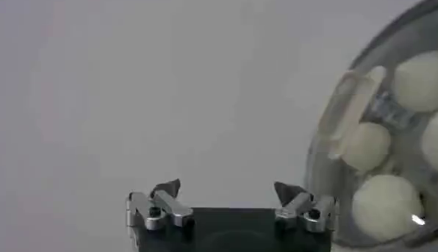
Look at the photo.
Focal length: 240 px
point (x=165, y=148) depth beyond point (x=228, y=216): 47.4 cm
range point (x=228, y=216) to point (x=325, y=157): 33.1 cm
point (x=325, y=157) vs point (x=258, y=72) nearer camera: point (x=325, y=157)
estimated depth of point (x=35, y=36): 57.8 cm
